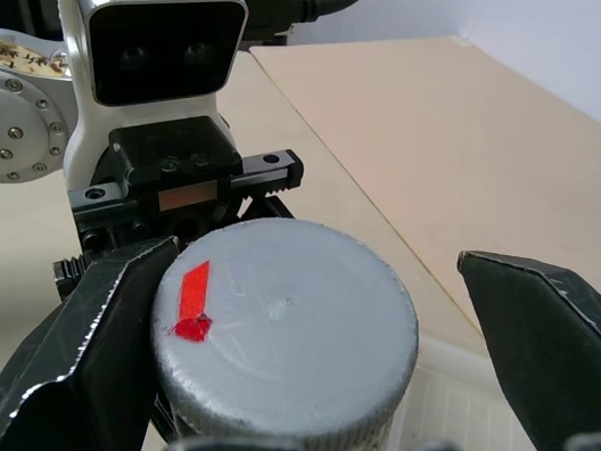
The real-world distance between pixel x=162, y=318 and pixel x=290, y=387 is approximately 2.4 centimetres.
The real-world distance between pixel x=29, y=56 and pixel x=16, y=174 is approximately 5.5 centimetres.
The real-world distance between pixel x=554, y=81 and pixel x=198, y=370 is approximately 76.1 centimetres.
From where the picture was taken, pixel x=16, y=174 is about 20.4 centimetres away.
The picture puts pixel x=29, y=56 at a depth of 18.3 centimetres.
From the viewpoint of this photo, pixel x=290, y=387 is 6.7 centimetres away.
